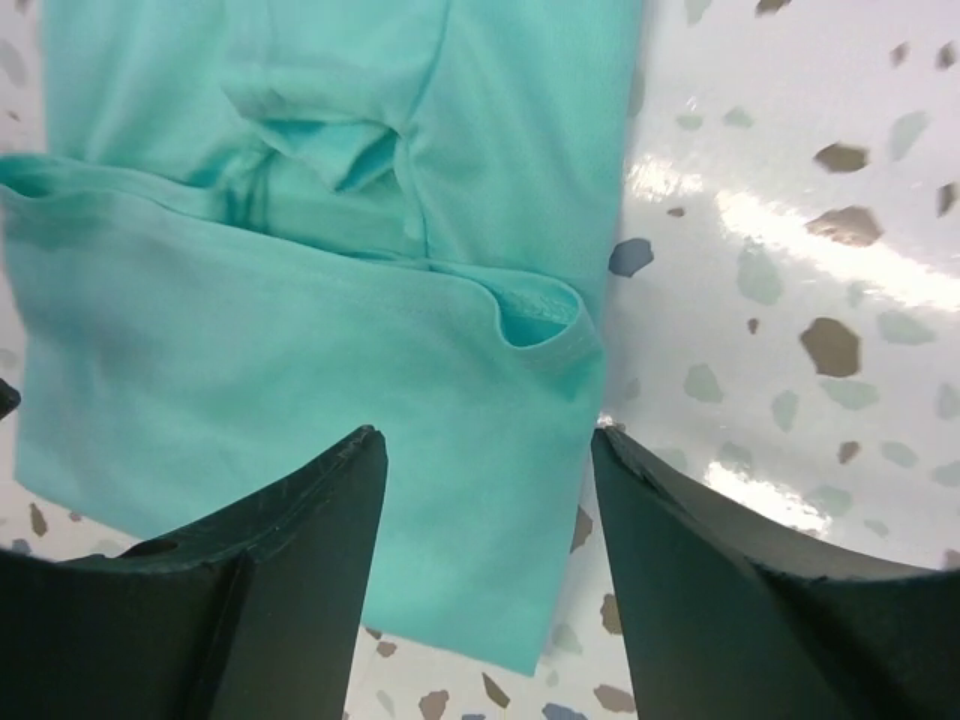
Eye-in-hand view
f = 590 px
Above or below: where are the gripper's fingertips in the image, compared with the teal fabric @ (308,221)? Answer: Below.
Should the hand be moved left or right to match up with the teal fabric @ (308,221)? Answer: Left.
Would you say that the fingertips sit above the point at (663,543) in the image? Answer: Yes.
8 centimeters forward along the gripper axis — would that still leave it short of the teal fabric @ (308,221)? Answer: Yes.
